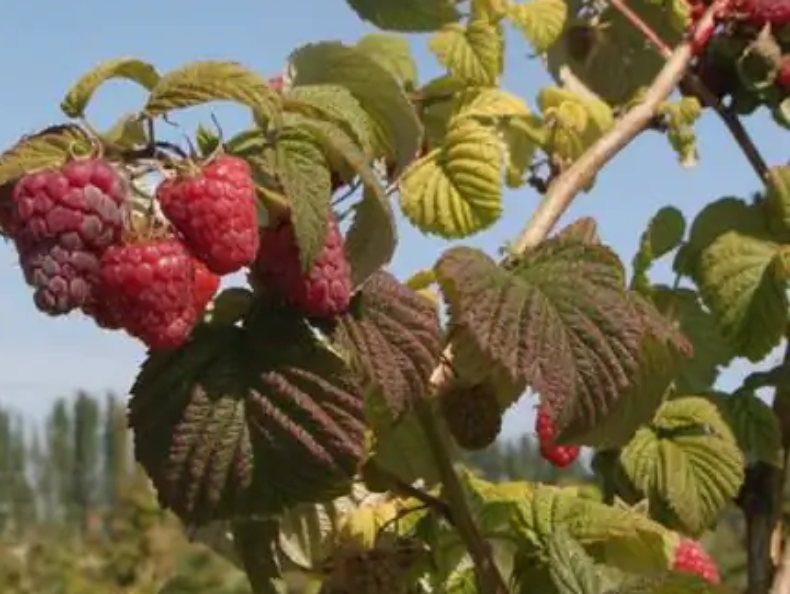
- the yellow-green leaf seen at (456, 182) to the raspberry seen at (215, 214) straight line: 17 cm
- the raspberry seen at (215, 214) camera depth: 56 cm
- estimated depth of the raspberry cluster seen at (158, 249): 57 cm
- more remote of the yellow-green leaf seen at (456, 182) and point (201, 357): The yellow-green leaf seen at (456, 182)
- point (684, 427) camera depth: 79 cm
- the raspberry cluster seen at (158, 249) / point (449, 572) distance: 19 cm
